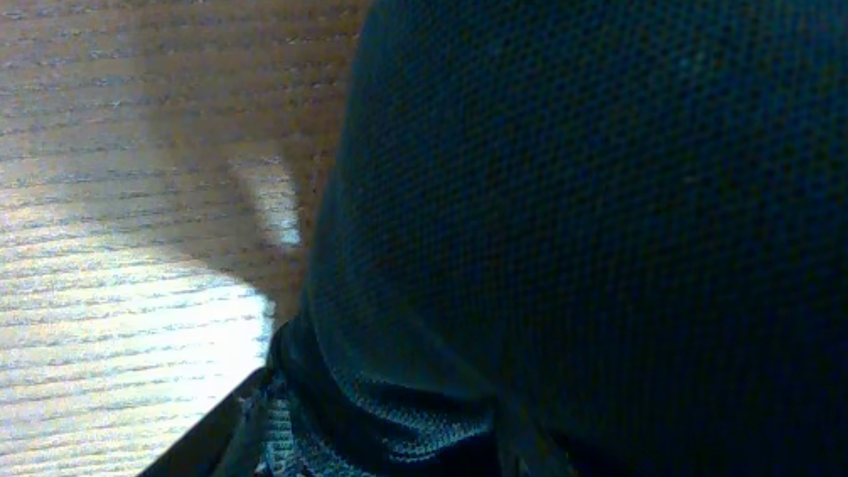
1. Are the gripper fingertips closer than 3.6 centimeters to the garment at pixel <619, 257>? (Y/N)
N
